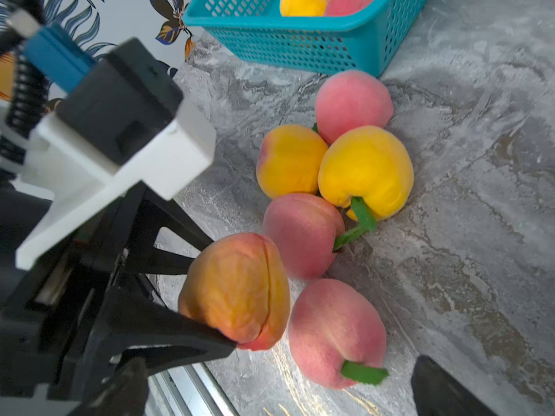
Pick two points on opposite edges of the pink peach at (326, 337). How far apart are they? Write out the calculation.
True span ≈ 6.7 cm
Endpoints: (294, 360), (372, 305)
Span in pixels = √((372 - 294)² + (360 - 305)²) = 95 px
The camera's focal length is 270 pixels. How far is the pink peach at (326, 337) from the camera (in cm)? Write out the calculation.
Depth = focal length · true span / span in pixels = 270 · 6.7 / 95 = 19.0 cm
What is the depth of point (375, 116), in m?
0.259
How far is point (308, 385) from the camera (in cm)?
24.8
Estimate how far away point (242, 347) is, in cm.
16.9
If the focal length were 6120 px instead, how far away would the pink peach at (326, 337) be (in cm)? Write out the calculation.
Depth = focal length · true span / span in pixels = 6120 · 6.7 / 95 = 431.6 cm
